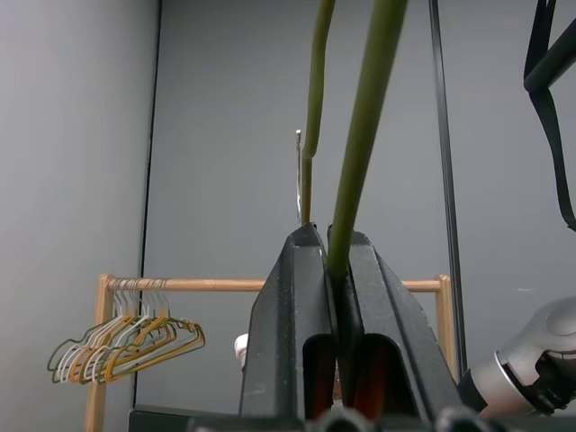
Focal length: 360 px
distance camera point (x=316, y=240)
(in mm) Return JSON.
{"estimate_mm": 78}
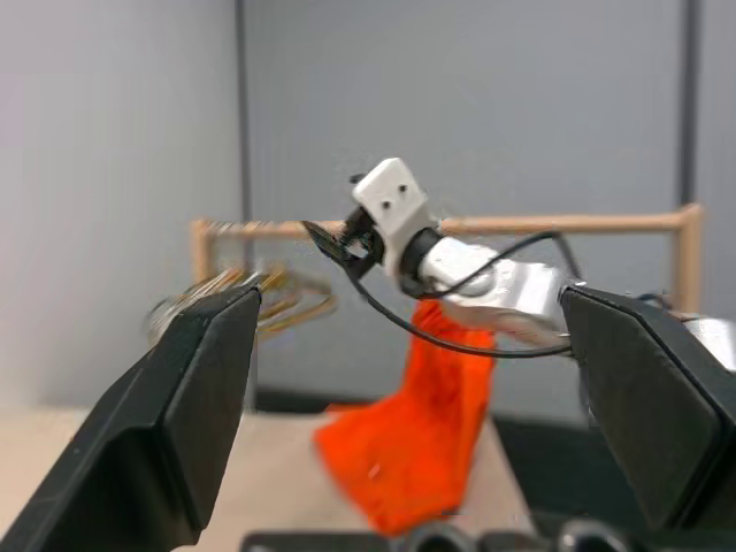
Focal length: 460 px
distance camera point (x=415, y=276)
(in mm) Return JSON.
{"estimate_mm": 412}
